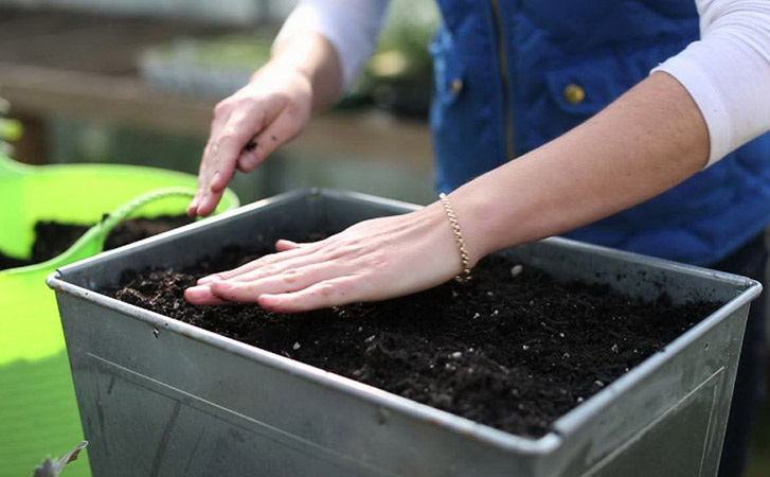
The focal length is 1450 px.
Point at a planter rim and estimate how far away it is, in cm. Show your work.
Location: (395, 401)
Edges: (51, 284), (750, 300)
Span in the image = √((750 − 51)² + (300 − 284)²) = 699 px
Actual span ≈ 38.6 cm
Distance from the camera = focal length × actual span / span in the image = 1450 × 38.6 / 699 = 80.1 cm
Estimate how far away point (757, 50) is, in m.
0.95
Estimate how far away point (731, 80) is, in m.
0.95
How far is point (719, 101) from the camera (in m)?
0.95
